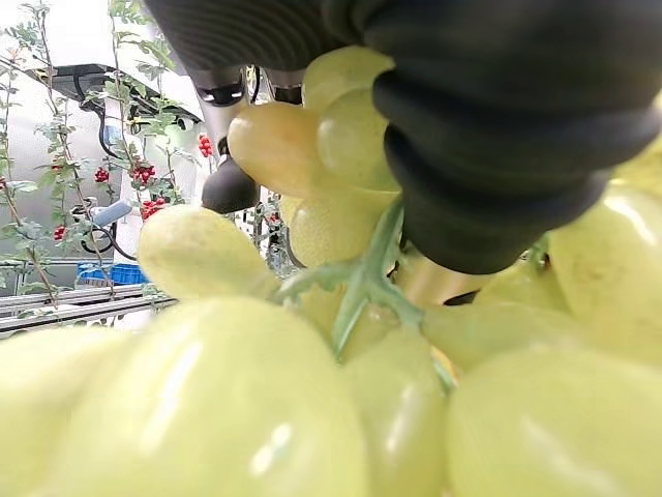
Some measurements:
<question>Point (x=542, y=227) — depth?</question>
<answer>~6.0 cm</answer>
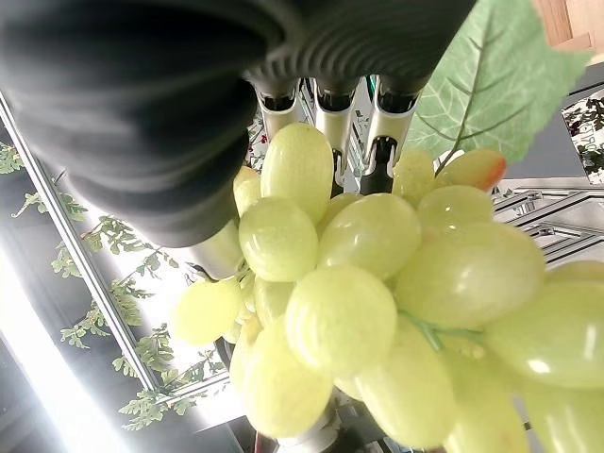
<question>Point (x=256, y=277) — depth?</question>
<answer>~9.4 cm</answer>
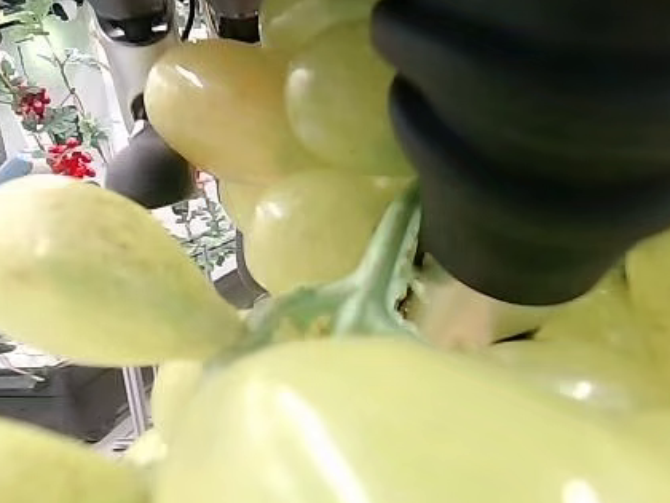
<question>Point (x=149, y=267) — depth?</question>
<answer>~6.7 cm</answer>
